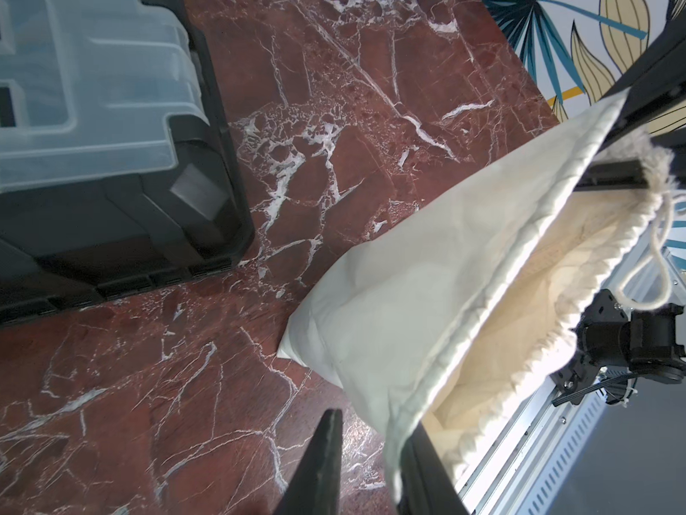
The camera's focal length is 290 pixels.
The lateral offset of the plastic toolbox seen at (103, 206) from the gripper fingertips is 142 mm left.
The approach-axis offset between the TCP and the plastic toolbox is 88 mm.
Measured in the wrist cam image, the plastic toolbox's vertical distance from the end effector's aim line is 40 mm up.
